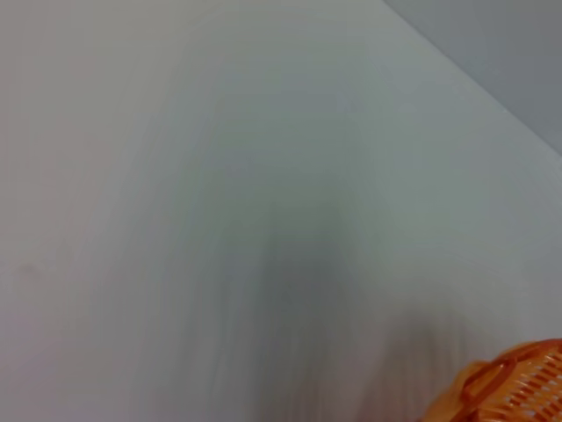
how far the surface at (541,54) from the surface at (429,98)
Answer in a sentence.
Answer:
The segment joining the surface at (541,54) and the surface at (429,98) has a length of 10.6 centimeters.
From the camera, how far is the surface at (429,98)? Answer in a sentence.
Answer:
In this image, the depth of the surface at (429,98) is roughly 36.9 centimeters.
Length of the straight line joining the surface at (26,328) and the surface at (62,332)? Answer in a sentence.
Answer:
The 3D distance between the surface at (26,328) and the surface at (62,332) comes to 1.1 centimeters.
What's the difference between how far the surface at (450,106) is and how far the surface at (381,203) is from the camera? Answer in a sentence.
Answer:
Measured from the camera, the surface at (450,106) sits behind the surface at (381,203) by 9.1 centimeters.
i need the depth for the surface at (34,357)
Answer in a sentence.
Answer:
From where the picture was taken, the surface at (34,357) is about 15.7 centimeters away.
Please tell me whether the surface at (26,328) or the surface at (541,54) is farther from the camera. Answer in a sentence.
Answer:
Of the surface at (26,328) and the surface at (541,54), the more distant from the viewpoint is the surface at (541,54).
how far between the surface at (450,106) and the surface at (381,203)
Answer in a sentence.
Answer:
Measured in 3D, the distance from the surface at (450,106) to the surface at (381,203) is 13.3 centimeters.
What's the z-distance of the surface at (62,332) from the camera? Answer in a sentence.
Answer:
The surface at (62,332) appears at a camera distance of 16.4 centimeters.
